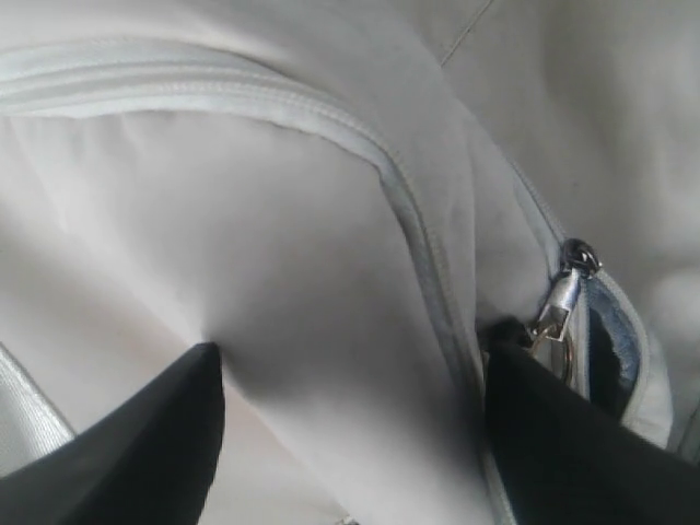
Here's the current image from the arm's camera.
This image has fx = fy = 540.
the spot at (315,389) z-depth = 11 centimeters.
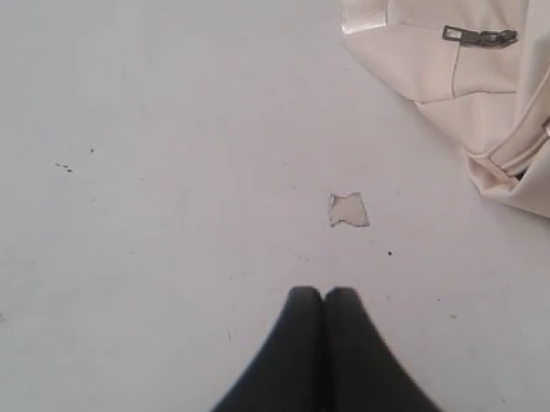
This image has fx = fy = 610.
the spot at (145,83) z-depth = 35 centimeters.
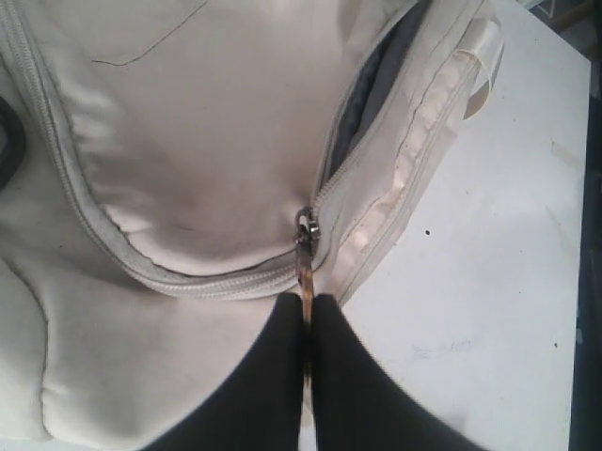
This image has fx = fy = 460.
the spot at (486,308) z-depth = 41 centimeters.
